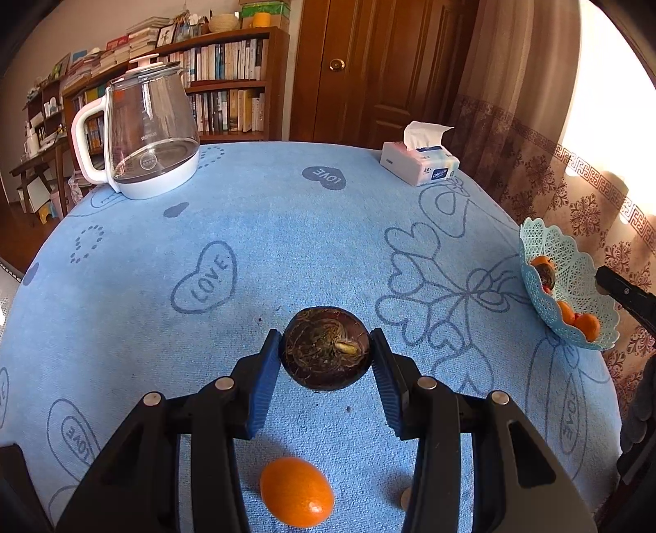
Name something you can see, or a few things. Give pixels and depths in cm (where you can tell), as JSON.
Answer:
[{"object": "tissue pack", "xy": [418, 160], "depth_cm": 35.3}, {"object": "bookshelf", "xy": [230, 90], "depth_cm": 89.0}, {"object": "dark brown round fruit", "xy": [326, 353], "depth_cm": 10.3}, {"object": "glass kettle", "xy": [144, 131]}, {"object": "small orange", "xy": [296, 496]}, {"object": "basket", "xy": [574, 287]}]

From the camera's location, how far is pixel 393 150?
387 mm

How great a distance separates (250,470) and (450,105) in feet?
4.725

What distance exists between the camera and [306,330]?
0.360ft

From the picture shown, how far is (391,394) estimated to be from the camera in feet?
0.262

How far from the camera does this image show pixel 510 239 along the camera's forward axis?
0.318m

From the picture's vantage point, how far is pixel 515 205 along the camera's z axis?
2.548ft

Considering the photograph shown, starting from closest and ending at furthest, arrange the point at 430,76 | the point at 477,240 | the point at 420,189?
1. the point at 477,240
2. the point at 420,189
3. the point at 430,76

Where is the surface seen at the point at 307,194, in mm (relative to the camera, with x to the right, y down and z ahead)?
(-23, -98, 316)

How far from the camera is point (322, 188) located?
330 millimetres

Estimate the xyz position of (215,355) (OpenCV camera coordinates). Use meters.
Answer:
(-0.078, 0.061, 0.161)

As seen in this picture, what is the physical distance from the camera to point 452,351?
0.606ft

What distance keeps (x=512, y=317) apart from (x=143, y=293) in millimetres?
366

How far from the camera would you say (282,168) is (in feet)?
1.189

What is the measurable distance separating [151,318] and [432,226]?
0.325 meters

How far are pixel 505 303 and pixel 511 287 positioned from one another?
0.119 ft

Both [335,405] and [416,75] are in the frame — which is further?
[416,75]

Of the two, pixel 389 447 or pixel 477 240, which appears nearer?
pixel 389 447
